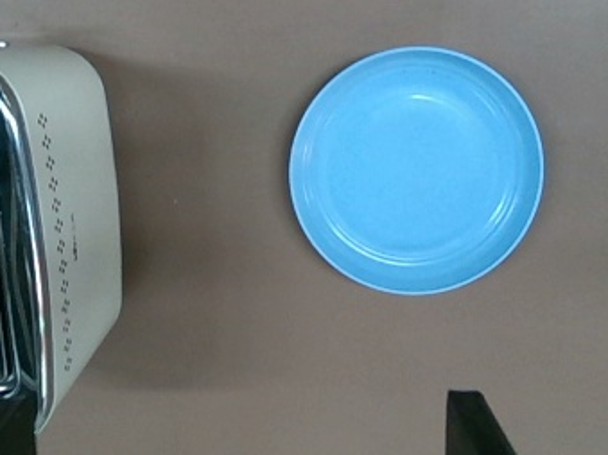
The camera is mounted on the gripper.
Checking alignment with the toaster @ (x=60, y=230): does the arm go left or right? left
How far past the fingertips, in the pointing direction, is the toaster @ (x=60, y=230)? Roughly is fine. approximately 26 cm
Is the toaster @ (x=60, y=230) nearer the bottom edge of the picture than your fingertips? no
